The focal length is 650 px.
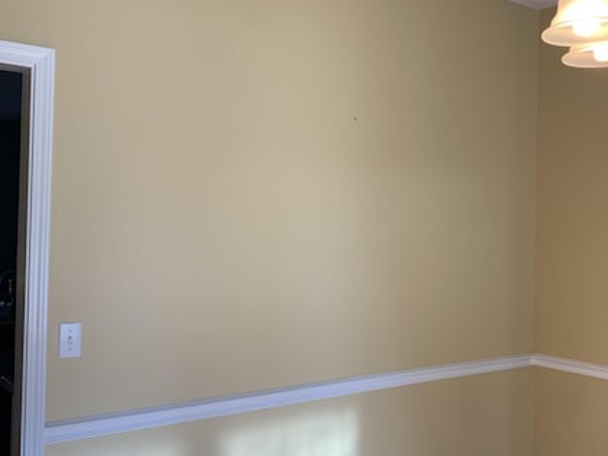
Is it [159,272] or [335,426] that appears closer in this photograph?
[159,272]

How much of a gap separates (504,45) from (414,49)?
0.65 metres

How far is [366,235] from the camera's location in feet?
9.34

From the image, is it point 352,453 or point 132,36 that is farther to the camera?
point 352,453

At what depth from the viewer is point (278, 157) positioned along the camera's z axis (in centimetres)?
262

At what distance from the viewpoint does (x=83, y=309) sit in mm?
2208

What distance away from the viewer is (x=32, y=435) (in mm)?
2123

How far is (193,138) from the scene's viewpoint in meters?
2.41

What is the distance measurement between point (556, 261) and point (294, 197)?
1.59 m

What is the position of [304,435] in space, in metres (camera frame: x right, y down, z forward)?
(0.00, 0.85, 2.69)

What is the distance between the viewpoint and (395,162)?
2946mm

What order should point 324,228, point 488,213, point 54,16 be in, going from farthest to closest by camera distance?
1. point 488,213
2. point 324,228
3. point 54,16

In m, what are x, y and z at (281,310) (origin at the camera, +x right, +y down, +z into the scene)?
(-0.09, 0.33, 2.62)

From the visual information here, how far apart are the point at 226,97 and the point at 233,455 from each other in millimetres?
1354

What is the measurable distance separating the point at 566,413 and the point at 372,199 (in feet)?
5.19

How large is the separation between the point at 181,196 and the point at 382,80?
109cm

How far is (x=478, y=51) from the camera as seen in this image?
3249 millimetres

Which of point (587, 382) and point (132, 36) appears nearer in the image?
point (132, 36)

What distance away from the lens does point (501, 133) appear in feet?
11.0

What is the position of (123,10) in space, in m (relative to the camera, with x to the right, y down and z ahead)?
(-0.61, -0.74, 2.28)

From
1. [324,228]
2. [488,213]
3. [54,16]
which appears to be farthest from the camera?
[488,213]

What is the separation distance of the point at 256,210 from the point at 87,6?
91 cm

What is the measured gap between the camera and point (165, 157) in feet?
7.72
